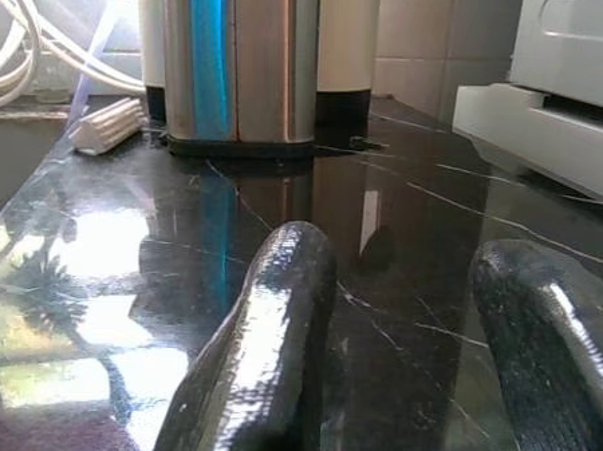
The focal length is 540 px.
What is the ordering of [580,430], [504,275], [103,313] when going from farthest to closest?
[103,313]
[504,275]
[580,430]

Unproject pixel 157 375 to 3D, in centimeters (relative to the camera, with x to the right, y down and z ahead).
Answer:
(-4.4, 4.6, 16.9)

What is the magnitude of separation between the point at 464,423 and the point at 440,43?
23.99 inches

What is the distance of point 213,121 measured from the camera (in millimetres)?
391

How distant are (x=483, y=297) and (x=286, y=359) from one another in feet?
0.152

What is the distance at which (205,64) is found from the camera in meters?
0.377

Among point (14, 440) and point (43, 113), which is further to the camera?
point (43, 113)

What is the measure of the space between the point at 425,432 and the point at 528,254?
3.49 inches

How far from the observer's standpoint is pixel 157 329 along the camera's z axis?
0.634 ft

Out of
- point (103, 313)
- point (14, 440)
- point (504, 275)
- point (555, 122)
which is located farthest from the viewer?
point (555, 122)

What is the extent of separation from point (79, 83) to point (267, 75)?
23.5cm

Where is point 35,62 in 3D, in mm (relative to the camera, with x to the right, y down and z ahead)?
(-214, -133, 455)

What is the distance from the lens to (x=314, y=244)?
9.3cm

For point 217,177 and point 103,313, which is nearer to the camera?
point 103,313

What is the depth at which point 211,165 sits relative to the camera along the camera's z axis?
1.256 ft

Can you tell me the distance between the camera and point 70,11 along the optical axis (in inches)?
21.20

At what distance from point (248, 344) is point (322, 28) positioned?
45.8 centimetres

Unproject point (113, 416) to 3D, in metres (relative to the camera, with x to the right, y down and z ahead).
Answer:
(-0.051, 0.053, 0.152)

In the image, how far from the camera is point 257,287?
0.249ft

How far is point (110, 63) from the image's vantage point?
1.790 ft

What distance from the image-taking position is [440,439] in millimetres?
150
